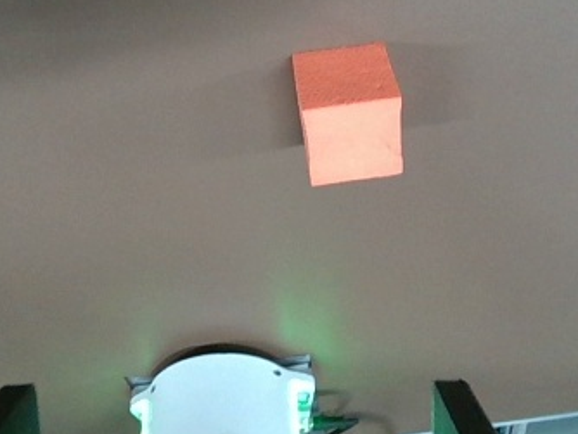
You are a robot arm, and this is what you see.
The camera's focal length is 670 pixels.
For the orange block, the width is 58 mm.
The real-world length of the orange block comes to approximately 84 mm.
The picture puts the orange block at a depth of 401 mm.
